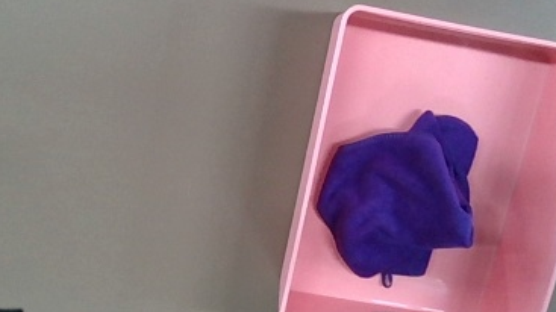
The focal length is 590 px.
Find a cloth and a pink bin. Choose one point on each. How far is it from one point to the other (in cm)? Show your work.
Cloth: at (399, 194), depth ~ 57.4 cm
Pink bin: at (308, 188), depth ~ 51.4 cm
Difference across the image ~ 9.7 cm
Depth difference = 57.4 - 51.4 = 6.0 cm
Total distance = sqrt(difference across the image**2 + depth difference**2) = sqrt(9.7**2 + 6.0**2) = 11.4 cm
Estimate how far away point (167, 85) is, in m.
0.592
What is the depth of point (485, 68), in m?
0.585
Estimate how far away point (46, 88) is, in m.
0.593
